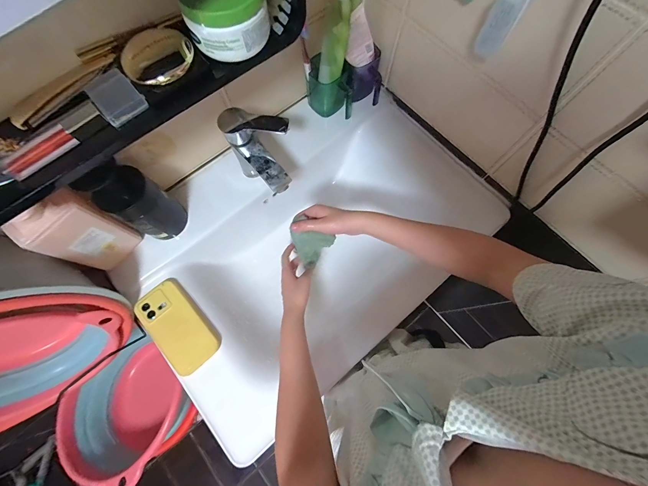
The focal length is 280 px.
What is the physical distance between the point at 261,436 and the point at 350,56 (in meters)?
0.721

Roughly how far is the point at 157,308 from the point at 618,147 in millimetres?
768

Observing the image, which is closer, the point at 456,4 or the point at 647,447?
the point at 647,447

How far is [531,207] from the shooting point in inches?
21.62

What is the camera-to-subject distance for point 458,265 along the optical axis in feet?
1.354

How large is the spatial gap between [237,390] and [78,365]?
1.287ft

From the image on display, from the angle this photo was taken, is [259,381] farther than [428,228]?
Yes

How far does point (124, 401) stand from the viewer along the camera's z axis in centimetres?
82.9

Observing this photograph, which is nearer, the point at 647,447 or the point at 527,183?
the point at 647,447

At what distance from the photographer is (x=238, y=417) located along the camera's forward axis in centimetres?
49.6

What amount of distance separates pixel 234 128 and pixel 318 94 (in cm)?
22.2

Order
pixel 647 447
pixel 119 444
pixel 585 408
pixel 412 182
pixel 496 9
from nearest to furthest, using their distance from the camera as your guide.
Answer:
1. pixel 647 447
2. pixel 585 408
3. pixel 496 9
4. pixel 412 182
5. pixel 119 444

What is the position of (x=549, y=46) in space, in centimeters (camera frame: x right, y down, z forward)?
(29.2, -25.5, 36.8)

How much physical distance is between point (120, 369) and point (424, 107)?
1.089 meters

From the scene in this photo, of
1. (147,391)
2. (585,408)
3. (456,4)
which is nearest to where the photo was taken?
(585,408)

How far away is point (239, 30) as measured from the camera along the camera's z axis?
1.002ft

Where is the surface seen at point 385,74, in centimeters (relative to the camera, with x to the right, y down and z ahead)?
(13.5, -36.8, 62.0)

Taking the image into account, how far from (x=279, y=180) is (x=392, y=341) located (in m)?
0.352

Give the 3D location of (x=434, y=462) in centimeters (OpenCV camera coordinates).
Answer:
(7.6, 15.1, 19.6)

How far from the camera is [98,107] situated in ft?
1.013

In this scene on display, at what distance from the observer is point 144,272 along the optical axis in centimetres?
55.2

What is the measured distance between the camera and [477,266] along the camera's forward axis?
39.5 cm

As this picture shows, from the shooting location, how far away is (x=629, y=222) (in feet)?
1.428
